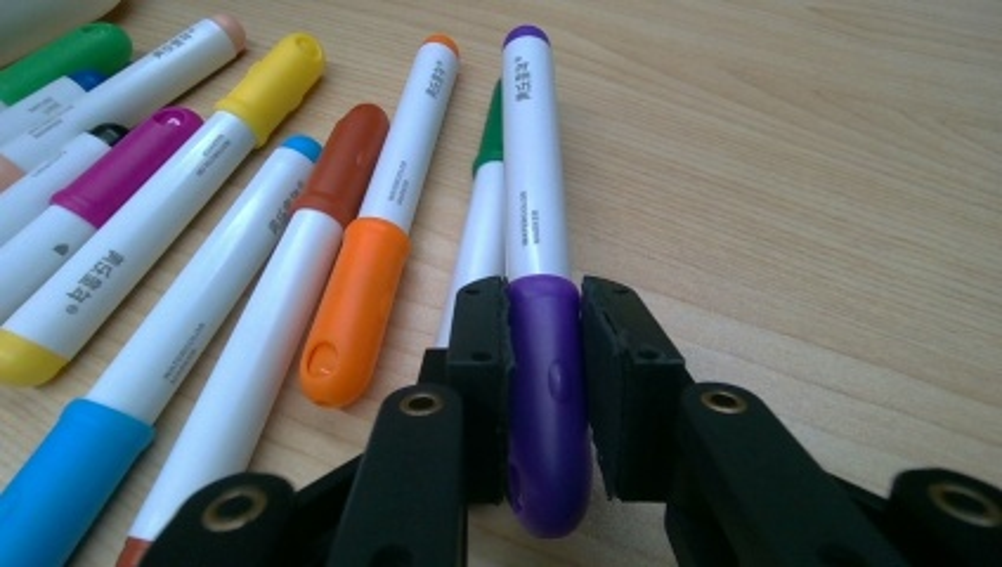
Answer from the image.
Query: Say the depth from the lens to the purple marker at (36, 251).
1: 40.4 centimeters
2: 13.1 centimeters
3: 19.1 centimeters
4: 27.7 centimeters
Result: 2
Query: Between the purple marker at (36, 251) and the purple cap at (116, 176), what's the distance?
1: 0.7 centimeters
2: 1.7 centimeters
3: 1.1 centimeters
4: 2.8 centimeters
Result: 4
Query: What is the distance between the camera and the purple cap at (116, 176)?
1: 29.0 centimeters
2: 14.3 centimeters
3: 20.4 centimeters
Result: 2
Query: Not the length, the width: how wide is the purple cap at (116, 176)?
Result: 1.3 centimeters
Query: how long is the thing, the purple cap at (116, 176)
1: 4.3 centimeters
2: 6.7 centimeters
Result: 1
